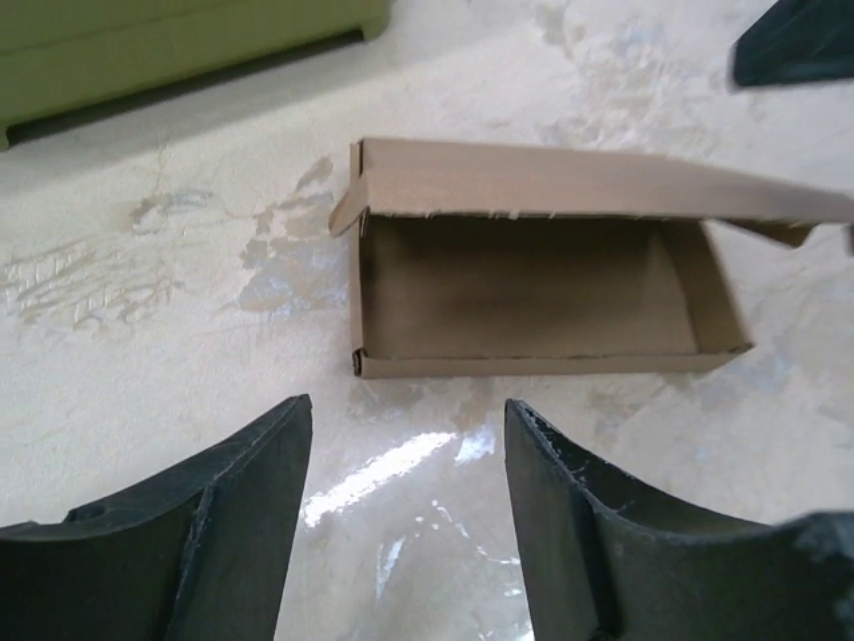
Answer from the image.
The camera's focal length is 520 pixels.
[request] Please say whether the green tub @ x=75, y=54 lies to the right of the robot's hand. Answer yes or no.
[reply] no
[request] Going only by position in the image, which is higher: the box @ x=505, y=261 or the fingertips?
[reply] the box @ x=505, y=261
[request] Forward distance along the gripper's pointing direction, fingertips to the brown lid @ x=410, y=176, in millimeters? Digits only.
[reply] 71
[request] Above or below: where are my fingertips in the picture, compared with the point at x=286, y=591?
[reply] above
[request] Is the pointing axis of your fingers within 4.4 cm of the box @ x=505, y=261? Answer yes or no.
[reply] no
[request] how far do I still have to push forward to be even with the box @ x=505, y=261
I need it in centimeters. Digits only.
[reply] 15.2
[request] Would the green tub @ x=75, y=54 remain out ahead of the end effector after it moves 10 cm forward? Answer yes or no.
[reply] yes
